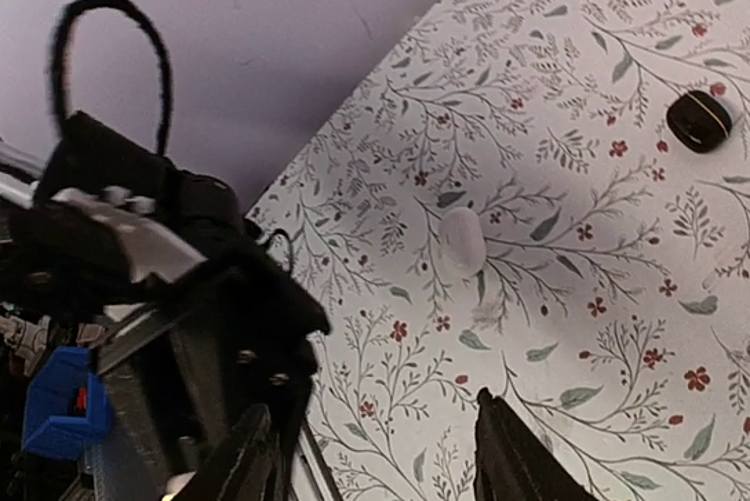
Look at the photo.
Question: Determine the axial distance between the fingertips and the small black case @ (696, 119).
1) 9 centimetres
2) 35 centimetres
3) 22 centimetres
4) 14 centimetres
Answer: 3

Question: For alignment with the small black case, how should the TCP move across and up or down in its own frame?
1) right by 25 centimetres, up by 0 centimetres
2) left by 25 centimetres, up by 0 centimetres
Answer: 1

